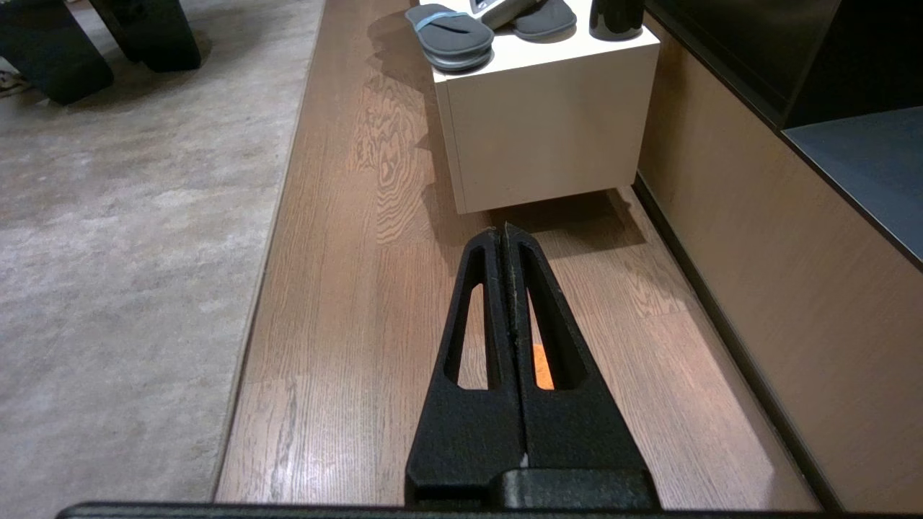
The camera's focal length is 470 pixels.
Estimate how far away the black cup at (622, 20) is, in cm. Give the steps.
Physical span ≈ 8.8 cm
Edge pixels: (590, 20), (642, 20)
Span in the image = 642 - 590 = 52 px
Depth = focal length × physical span / span in the image = 470 × 8.8 / 52 = 79.5 cm
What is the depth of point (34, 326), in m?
1.042
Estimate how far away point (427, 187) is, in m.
1.232
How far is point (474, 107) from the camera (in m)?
0.809
